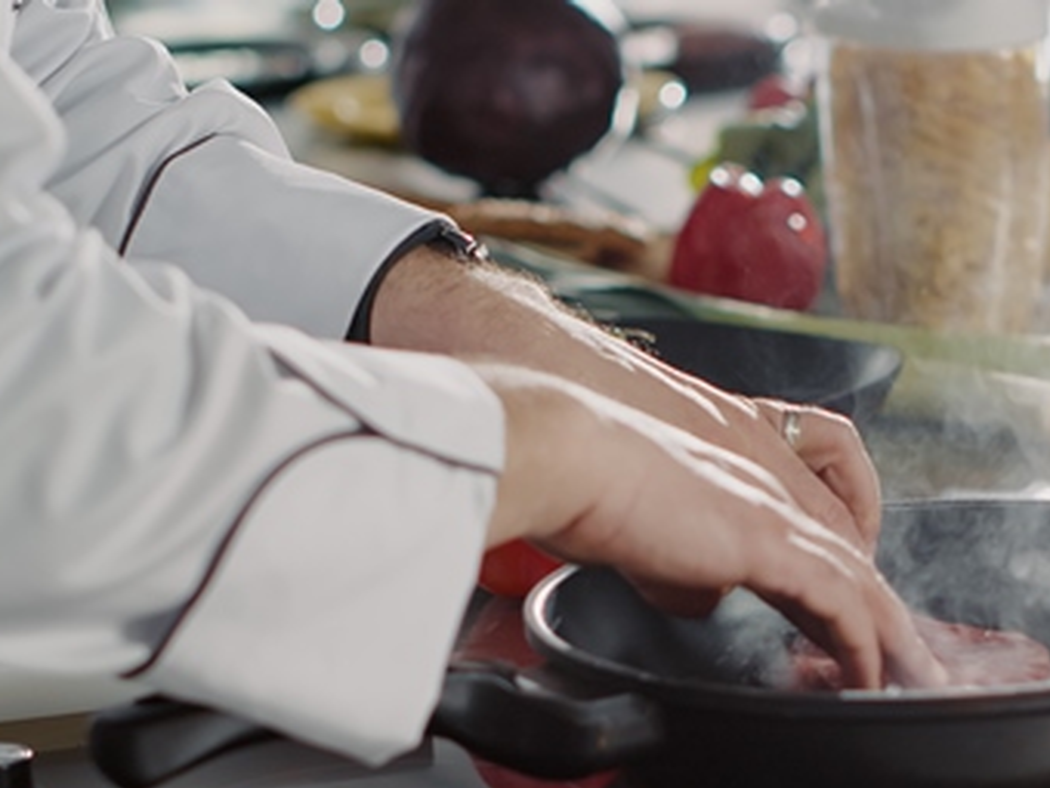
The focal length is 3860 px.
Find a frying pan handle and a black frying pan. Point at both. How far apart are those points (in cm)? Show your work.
Frying pan handle: pixel (458, 715), depth ≈ 126.9 cm
Black frying pan: pixel (900, 752), depth ≈ 126.2 cm
Offset across the image ≈ 14.5 cm
Depth offset = 126.9 - 126.2 = 0.7 cm
Total distance = √(offset across the image² + depth offset²) = √(14.5² + 0.7²) = 14.5 cm
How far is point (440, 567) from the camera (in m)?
1.25
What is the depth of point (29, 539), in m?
1.19
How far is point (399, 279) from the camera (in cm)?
159.7
